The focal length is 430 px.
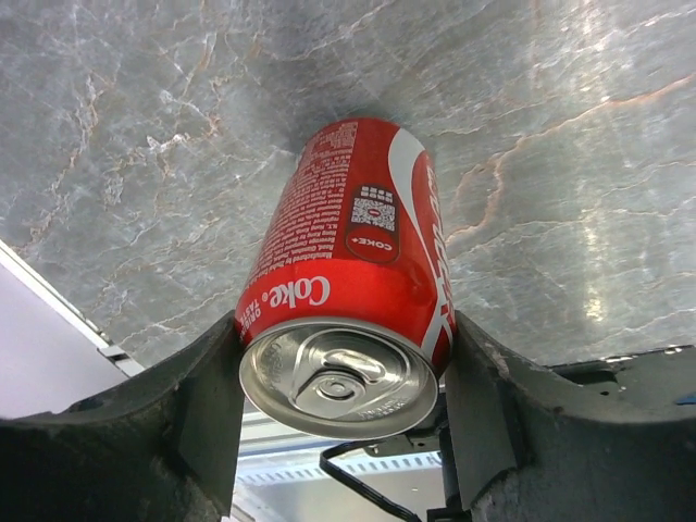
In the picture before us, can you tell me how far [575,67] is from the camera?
166mm

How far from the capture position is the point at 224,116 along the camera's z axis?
0.187 metres

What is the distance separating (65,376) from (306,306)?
32.9cm

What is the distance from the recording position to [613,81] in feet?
0.553

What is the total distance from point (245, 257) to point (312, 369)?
5.64 inches

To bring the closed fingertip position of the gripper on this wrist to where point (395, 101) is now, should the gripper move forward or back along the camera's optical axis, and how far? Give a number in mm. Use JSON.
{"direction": "forward", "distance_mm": 29}

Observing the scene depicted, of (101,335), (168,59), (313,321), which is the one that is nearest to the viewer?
(313,321)

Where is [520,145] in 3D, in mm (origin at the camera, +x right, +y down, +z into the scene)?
(74, -51, 188)

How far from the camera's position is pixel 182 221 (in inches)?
8.88

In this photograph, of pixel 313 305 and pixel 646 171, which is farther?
pixel 646 171

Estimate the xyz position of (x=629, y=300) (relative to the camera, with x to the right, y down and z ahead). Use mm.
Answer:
(161, 24, 247)

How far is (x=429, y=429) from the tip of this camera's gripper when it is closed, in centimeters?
24.0

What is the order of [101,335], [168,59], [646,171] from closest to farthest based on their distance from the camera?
[168,59]
[646,171]
[101,335]

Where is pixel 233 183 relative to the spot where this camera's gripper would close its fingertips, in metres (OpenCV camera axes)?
(-0.057, -0.057, 0.059)

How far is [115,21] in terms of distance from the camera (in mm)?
164

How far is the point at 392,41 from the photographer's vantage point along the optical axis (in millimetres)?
164

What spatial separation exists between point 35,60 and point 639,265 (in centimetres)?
30.6

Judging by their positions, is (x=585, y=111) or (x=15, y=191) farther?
(x=15, y=191)

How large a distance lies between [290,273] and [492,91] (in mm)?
123

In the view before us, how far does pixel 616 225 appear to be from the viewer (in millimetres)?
213

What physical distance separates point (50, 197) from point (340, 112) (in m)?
0.161

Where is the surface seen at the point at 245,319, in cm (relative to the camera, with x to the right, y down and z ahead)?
(-2.8, 1.5, 11.0)

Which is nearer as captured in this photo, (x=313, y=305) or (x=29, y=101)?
(x=313, y=305)

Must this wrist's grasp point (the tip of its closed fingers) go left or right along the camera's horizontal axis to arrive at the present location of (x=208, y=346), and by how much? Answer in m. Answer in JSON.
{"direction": "left", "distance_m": 0.035}

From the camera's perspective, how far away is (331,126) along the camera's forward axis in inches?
6.55

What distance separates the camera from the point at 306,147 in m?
0.170

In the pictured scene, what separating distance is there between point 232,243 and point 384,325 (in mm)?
156
